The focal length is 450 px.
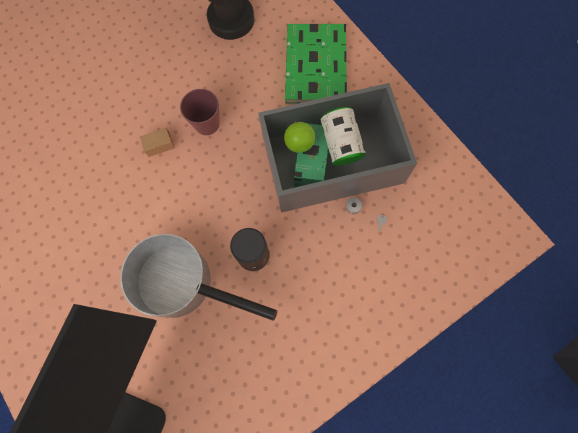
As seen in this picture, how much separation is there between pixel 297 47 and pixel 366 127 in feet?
0.91

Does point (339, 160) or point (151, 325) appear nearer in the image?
point (151, 325)

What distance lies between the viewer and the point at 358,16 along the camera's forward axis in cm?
219.1

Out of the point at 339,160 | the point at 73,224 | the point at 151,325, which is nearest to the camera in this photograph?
the point at 151,325

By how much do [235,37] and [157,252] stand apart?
594 millimetres

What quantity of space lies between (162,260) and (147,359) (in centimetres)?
21.4

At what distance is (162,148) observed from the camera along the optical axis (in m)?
1.09

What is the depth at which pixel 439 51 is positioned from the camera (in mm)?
2124

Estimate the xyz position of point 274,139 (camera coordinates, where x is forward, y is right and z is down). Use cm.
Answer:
(110.7, -3.6, -18.8)

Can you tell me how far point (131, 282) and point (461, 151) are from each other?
81.7 cm

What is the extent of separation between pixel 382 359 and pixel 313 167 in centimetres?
43.9

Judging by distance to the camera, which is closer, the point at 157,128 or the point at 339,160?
the point at 339,160

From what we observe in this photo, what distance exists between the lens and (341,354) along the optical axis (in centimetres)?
96.6

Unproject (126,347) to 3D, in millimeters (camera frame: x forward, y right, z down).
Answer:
(812, -291, 235)

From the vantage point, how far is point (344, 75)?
113.3cm

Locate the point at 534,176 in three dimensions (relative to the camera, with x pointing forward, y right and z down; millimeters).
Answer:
(1939, 1049, -171)

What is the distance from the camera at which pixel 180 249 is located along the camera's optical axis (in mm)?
1036

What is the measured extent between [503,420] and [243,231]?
4.476ft

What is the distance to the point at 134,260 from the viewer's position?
974mm

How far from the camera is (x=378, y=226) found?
1.04m

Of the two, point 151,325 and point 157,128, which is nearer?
point 151,325

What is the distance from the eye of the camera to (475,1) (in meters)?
2.19

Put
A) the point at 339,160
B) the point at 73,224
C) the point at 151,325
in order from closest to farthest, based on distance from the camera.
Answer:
the point at 151,325, the point at 339,160, the point at 73,224
